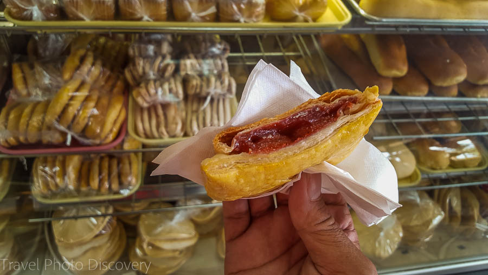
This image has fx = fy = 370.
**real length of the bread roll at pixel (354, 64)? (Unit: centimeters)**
18.9

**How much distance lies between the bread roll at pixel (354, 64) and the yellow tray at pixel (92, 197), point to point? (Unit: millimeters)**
596

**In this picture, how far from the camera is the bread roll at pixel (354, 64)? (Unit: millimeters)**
784

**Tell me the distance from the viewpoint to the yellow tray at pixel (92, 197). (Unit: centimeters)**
70.0

